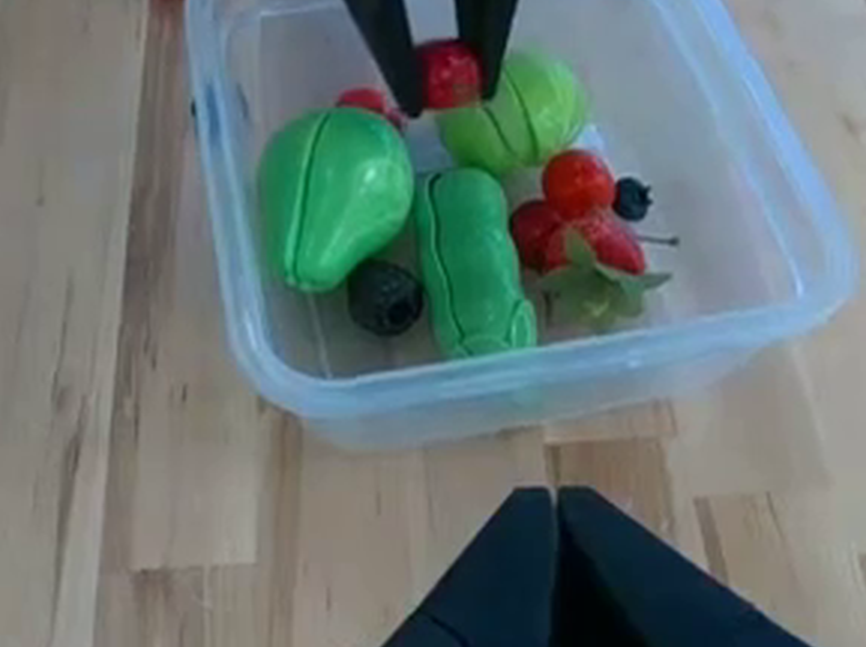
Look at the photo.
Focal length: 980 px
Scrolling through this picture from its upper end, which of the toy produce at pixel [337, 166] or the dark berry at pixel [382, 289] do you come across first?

The toy produce

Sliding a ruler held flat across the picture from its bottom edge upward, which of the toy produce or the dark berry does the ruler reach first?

The dark berry

